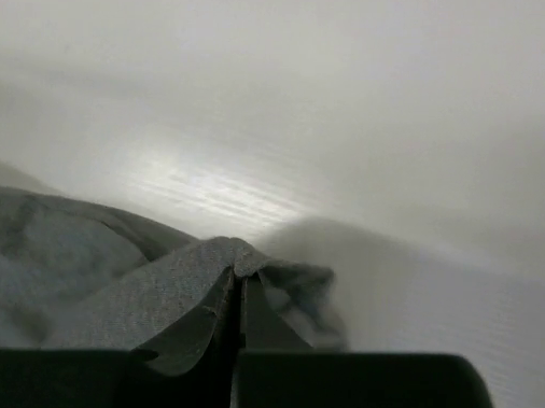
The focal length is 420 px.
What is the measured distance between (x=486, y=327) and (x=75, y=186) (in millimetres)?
259

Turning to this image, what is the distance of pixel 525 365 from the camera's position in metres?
0.212

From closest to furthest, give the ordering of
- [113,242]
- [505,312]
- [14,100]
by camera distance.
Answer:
[505,312], [113,242], [14,100]

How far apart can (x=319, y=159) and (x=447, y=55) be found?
0.277ft

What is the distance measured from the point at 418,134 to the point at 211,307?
0.543ft

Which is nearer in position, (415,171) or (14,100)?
(415,171)

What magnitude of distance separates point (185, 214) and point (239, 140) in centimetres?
5.6

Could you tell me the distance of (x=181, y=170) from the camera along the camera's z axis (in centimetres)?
25.9

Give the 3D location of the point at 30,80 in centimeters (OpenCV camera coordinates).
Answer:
(-16.7, -8.5, 28.7)

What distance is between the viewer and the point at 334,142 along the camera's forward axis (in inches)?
9.33

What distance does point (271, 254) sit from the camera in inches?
9.61

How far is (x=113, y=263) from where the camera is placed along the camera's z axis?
0.799 feet

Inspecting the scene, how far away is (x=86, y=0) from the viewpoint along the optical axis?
0.277 meters

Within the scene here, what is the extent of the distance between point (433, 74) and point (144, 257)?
186 millimetres

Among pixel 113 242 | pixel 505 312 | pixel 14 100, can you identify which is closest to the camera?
pixel 505 312

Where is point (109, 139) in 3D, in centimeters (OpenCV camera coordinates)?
(-10.6, -4.2, 27.1)

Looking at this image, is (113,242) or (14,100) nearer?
(113,242)

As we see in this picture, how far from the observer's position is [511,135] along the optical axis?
0.216 m

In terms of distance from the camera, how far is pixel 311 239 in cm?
23.9

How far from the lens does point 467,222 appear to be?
0.722ft

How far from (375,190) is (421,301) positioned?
0.211 ft

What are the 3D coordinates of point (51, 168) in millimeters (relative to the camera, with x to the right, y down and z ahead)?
(-151, -24, 282)
